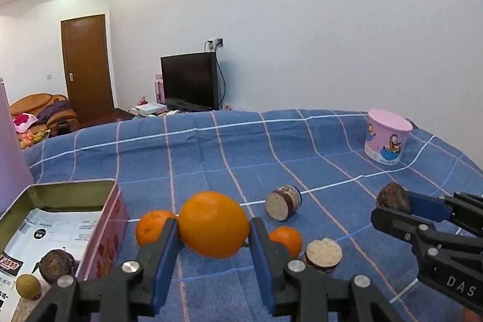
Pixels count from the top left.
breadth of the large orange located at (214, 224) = 3.7 cm
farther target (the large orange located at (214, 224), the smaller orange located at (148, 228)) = the smaller orange
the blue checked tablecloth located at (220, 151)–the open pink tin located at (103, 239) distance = 24.6 cm
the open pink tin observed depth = 17.1 cm
